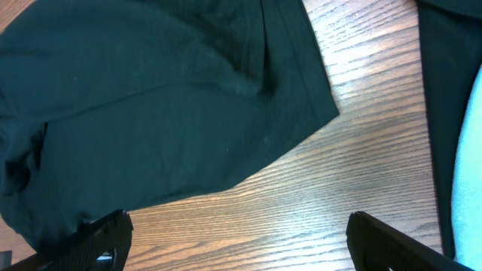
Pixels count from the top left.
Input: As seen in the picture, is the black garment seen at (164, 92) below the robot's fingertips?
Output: No.
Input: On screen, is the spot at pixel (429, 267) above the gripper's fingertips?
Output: No.
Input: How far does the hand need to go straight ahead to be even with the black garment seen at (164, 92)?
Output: 204 millimeters.
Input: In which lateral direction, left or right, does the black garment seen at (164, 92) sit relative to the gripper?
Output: Left.
